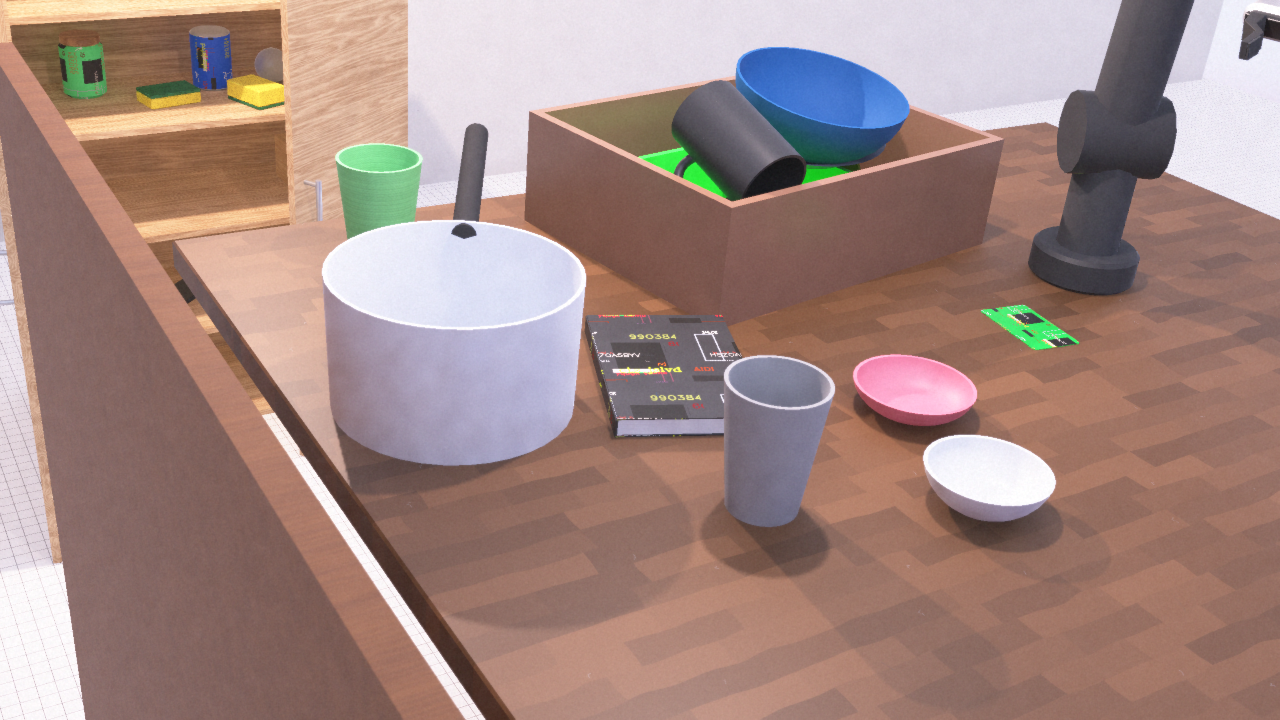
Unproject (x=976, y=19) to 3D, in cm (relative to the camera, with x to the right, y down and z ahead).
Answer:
(122.3, -123.7, 492.8)

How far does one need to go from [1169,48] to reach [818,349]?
442 millimetres

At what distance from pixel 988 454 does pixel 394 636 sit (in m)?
0.633

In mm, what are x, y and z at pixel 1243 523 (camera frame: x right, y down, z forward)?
(456, 124, 1026)

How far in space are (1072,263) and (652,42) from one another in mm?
3000

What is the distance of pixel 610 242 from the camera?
52.56 inches

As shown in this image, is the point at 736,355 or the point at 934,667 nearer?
the point at 934,667

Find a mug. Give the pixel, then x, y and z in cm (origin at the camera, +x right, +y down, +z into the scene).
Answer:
(734, 143), at (8.7, -20.0, 125.0)

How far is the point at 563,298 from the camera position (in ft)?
3.623

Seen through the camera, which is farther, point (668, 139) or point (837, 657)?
point (668, 139)

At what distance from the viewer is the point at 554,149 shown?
4.486ft

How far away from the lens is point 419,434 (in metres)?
0.995

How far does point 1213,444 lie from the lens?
1.130 metres

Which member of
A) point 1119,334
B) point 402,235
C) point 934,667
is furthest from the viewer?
point 1119,334

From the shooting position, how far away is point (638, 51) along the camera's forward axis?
13.773ft

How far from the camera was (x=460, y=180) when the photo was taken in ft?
3.885

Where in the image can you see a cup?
(378, 190)

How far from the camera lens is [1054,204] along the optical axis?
1.616m

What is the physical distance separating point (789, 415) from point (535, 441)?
21.7cm
